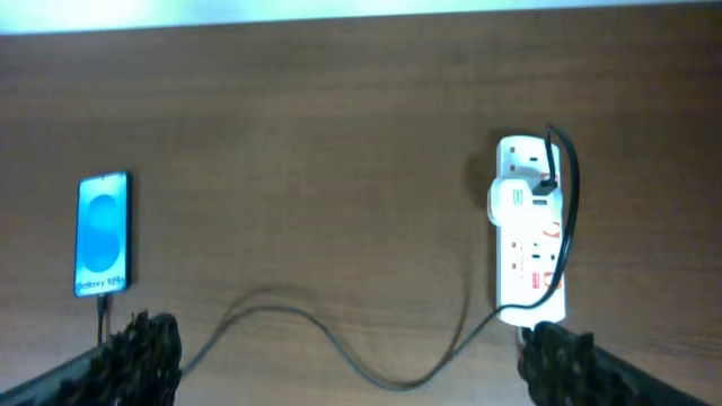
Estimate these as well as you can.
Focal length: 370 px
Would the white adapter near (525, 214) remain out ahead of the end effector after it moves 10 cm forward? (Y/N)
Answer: Y
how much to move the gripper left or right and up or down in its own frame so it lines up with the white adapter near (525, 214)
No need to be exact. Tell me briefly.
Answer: It's 17 cm right and 9 cm down.
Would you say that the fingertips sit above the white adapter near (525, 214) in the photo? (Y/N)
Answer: N.
